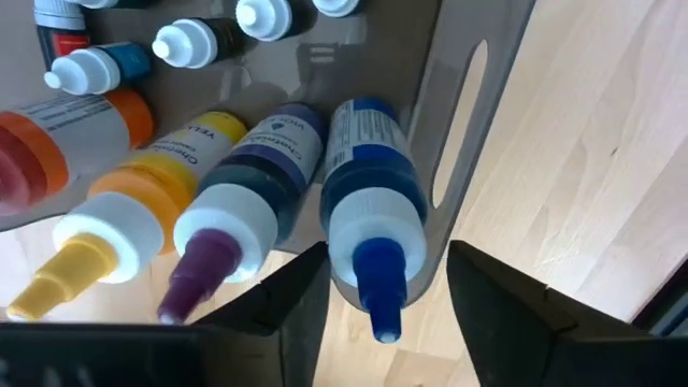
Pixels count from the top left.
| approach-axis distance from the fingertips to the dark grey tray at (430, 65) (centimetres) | 8.1 |
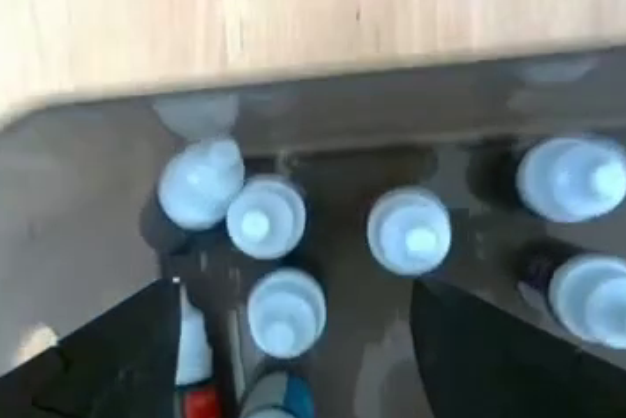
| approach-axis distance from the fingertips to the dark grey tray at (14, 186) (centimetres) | 7.2 |
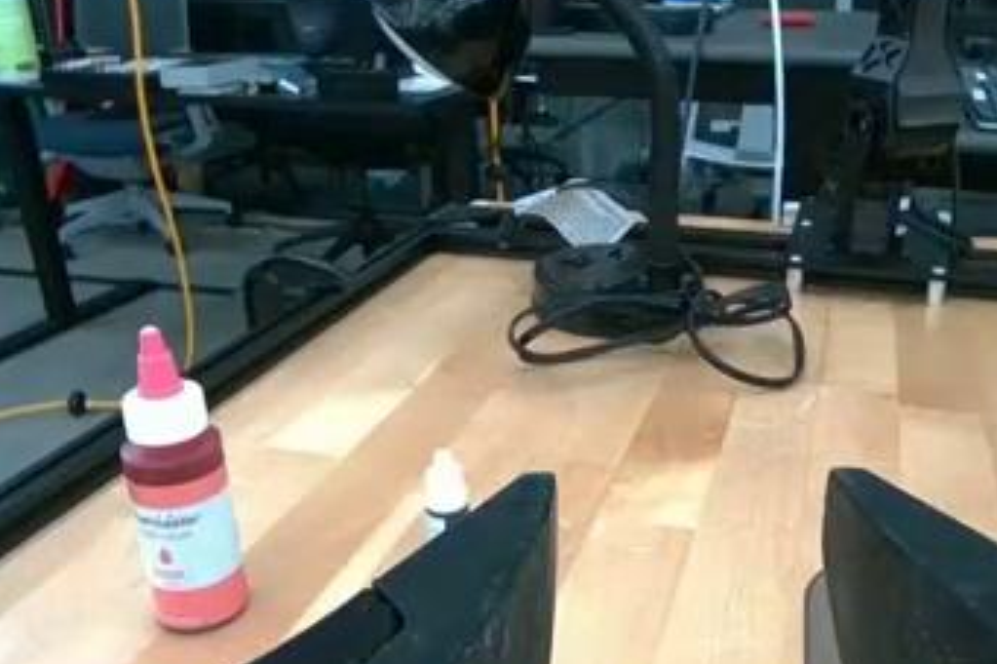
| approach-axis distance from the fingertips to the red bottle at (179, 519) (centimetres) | 20.8 |
